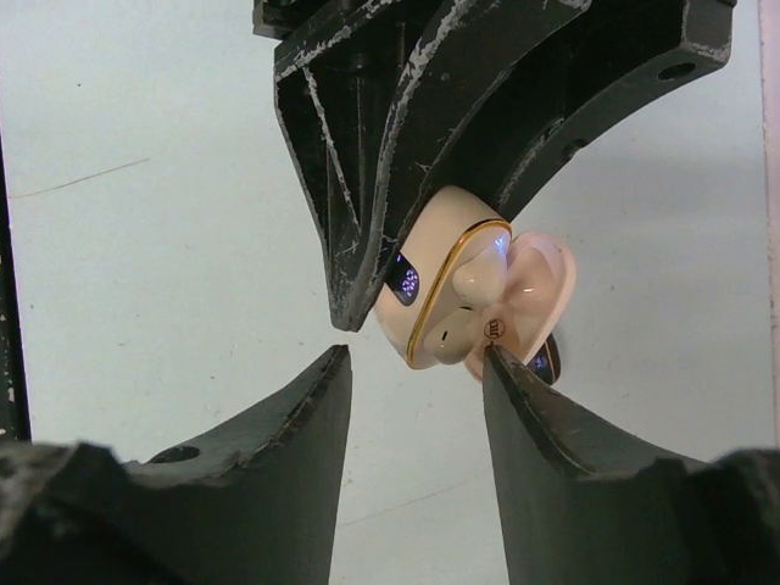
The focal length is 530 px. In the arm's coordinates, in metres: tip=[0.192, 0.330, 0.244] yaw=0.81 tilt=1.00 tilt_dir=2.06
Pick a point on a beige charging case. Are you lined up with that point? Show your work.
Beige charging case: at (477, 291)
Where the gripper would land if lowered straight down: (414, 354)
Offset right in the picture ≈ 0.007 m
Offset up in the picture ≈ 0.017 m
Picture right, in the arm's axes = (cos(yaw), sin(yaw)) = (cos(0.81), sin(0.81)) = (0.689, 0.724)
Picture up, in the arm's axes = (-sin(yaw), cos(yaw)) = (-0.724, 0.689)
Move = offset right * picture right + offset up * picture up = 0.007 * (0.689, 0.724) + 0.017 * (-0.724, 0.689) = (-0.007, 0.017) m
New position = tip + move = (0.192, 0.330) + (-0.007, 0.017) = (0.185, 0.347) m
Distance to move = sqrt((-0.007)^2 + 0.017^2) = 0.018 m
Lined up (within 0.02 m)? 0.018 < 0.02, so yes
